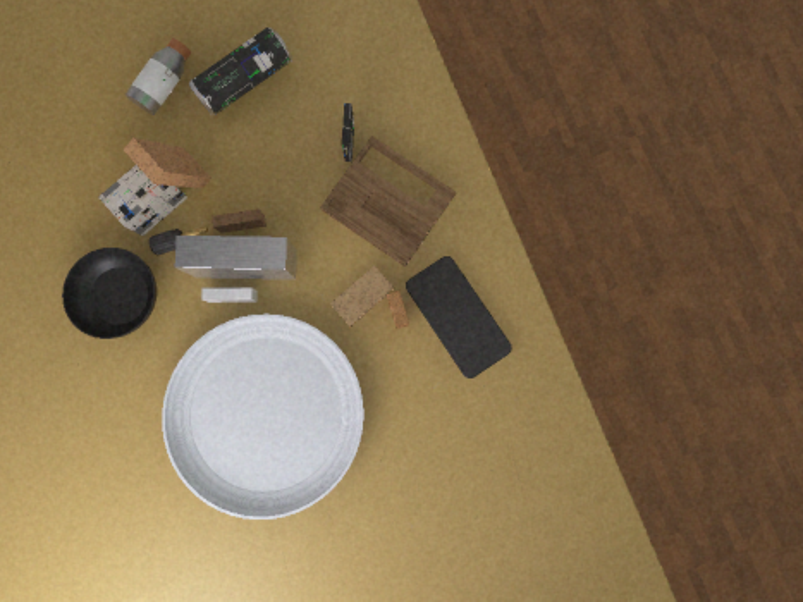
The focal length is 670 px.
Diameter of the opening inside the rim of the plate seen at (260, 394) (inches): 10
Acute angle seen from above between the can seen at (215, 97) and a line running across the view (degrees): 37
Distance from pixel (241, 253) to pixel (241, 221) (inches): 3
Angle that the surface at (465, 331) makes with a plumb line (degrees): 90
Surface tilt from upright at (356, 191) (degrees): 89
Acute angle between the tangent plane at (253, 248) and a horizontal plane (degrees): 0
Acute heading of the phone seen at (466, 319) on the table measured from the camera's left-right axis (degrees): 56
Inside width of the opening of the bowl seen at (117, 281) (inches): 4
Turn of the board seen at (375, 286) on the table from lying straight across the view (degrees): 42
